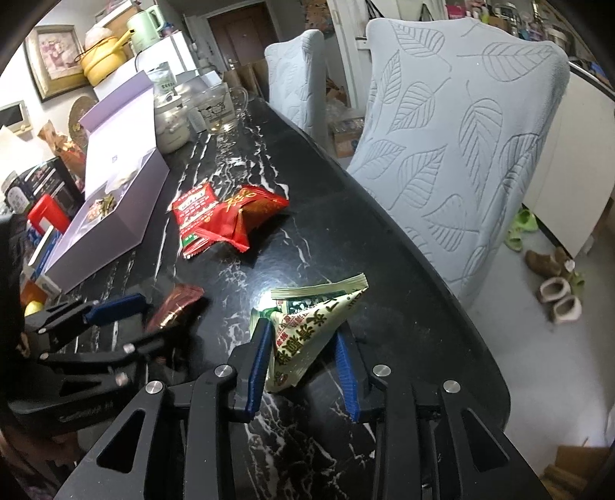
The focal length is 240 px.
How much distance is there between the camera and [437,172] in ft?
1.088

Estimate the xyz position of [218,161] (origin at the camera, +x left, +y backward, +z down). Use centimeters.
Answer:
(13.2, -33.2, -15.8)

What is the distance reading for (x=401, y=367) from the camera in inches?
4.26

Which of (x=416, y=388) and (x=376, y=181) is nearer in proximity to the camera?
(x=416, y=388)

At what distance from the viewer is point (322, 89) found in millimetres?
542

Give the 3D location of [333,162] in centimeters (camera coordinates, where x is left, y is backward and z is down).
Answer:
(-3.5, -24.9, -11.3)

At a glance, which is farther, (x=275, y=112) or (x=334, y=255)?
(x=275, y=112)

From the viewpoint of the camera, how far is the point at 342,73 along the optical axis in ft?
5.220

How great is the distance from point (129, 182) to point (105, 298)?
228 millimetres

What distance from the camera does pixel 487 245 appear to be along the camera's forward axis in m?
0.280

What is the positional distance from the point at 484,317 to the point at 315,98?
1000mm

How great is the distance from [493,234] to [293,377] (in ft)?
1.129

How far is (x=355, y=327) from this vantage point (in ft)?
0.424

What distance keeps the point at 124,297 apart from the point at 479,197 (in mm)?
444

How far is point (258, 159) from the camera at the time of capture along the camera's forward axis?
29.5 cm

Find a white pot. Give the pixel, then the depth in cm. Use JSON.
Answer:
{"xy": [171, 123], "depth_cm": 41.3}

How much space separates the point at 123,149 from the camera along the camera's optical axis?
1.135 feet

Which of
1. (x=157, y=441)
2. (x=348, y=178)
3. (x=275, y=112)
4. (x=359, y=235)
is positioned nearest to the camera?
(x=157, y=441)
